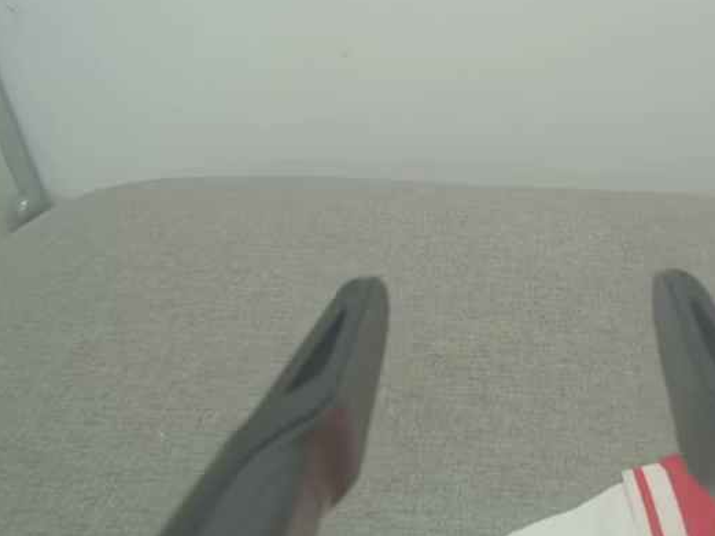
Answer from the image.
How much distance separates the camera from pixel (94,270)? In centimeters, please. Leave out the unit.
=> 44.7
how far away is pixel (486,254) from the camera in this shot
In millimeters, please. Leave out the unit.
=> 401
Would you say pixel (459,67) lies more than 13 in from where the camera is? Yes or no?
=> yes
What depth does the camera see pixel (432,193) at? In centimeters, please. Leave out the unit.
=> 48.7
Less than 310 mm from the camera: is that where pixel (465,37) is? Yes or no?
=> no
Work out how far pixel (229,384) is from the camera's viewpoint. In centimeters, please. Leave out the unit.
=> 33.7
